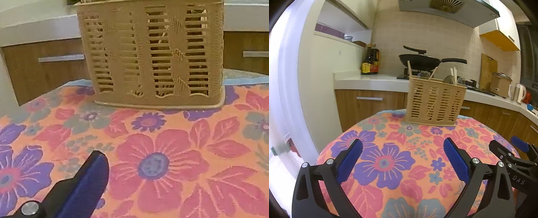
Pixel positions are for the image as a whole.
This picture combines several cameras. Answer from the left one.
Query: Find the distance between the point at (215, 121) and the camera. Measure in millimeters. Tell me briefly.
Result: Seen from the camera, the point at (215, 121) lies at a depth of 293mm.
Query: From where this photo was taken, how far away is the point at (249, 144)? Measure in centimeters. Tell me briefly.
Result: From where the picture was taken, the point at (249, 144) is about 24.6cm away.
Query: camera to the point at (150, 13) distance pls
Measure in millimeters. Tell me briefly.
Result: In this image, the depth of the point at (150, 13) is roughly 278mm.
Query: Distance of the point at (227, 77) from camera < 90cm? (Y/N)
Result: Y
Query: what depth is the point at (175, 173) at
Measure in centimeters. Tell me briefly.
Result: The range from the camera to the point at (175, 173) is 23.5cm.
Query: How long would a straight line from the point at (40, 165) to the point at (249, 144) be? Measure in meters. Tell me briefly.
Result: Measured in 3D, the distance from the point at (40, 165) to the point at (249, 144) is 0.231m.
